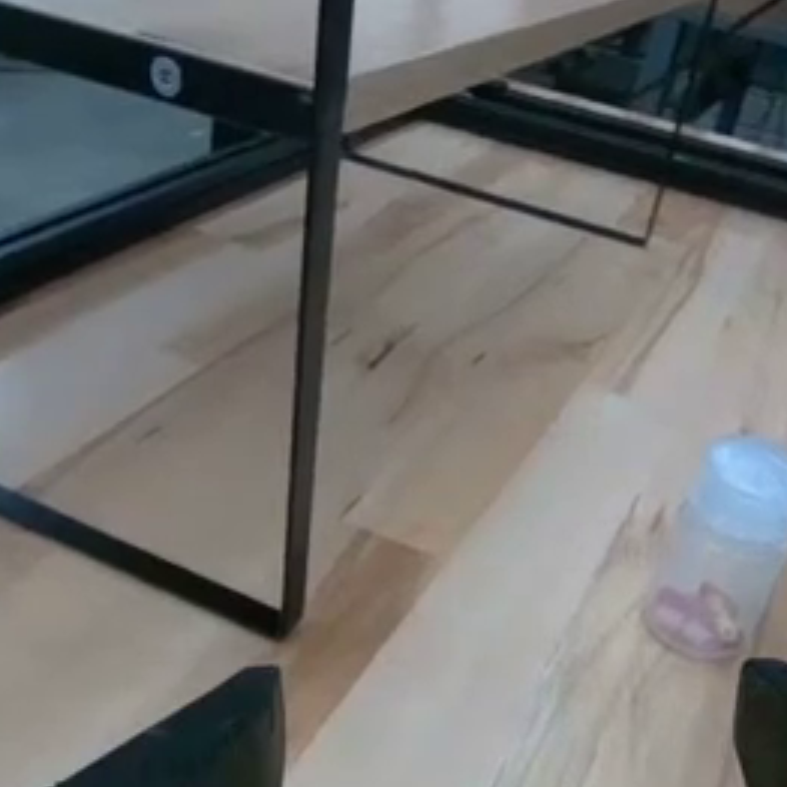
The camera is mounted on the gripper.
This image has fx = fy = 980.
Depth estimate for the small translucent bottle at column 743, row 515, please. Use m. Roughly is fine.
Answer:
Its depth is about 0.27 m.
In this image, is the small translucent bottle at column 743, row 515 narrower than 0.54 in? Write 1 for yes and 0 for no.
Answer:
0
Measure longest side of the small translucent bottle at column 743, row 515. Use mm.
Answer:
67 mm end to end.
